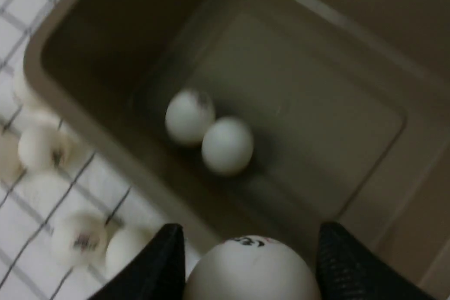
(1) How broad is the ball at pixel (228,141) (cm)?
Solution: ~3.8 centimetres
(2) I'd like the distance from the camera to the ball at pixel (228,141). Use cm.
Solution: ~28.0 centimetres
